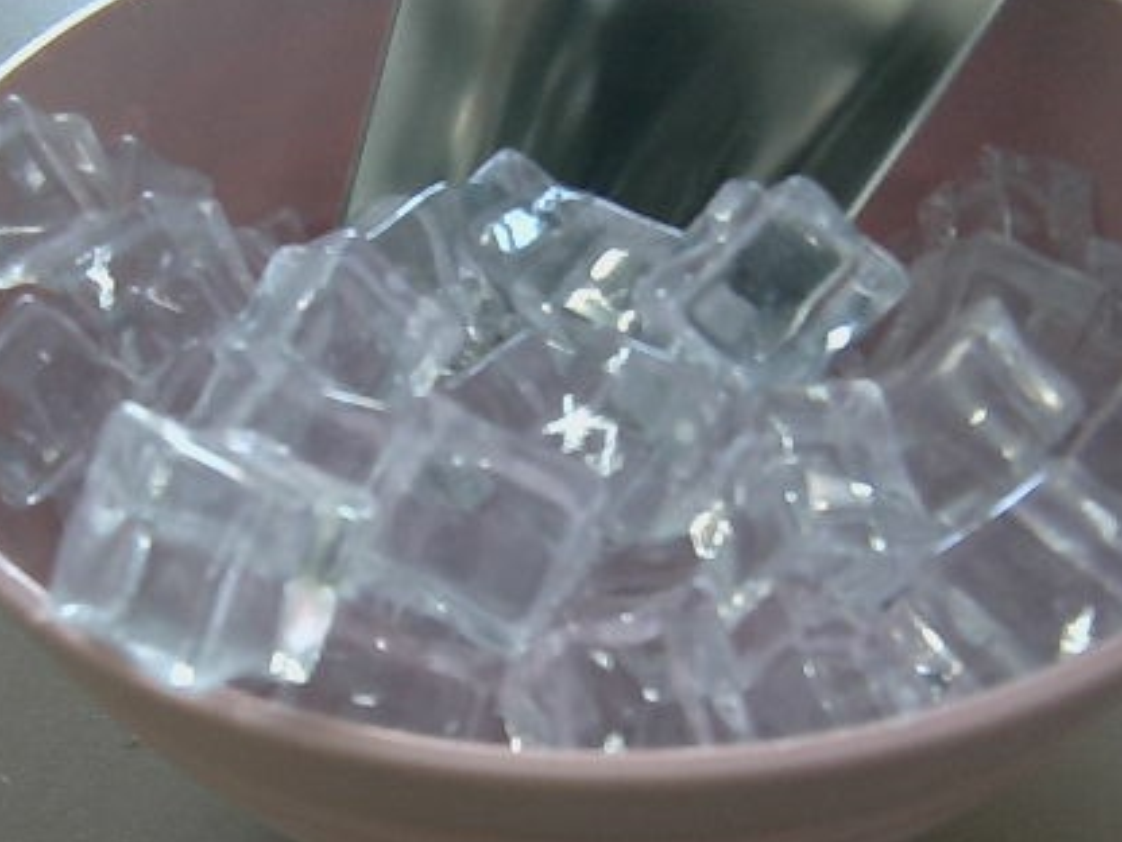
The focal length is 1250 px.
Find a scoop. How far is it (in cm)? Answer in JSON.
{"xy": [667, 49], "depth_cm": 20.2}
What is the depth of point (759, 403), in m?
0.174
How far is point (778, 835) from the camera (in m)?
0.127
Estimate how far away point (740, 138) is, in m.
0.202
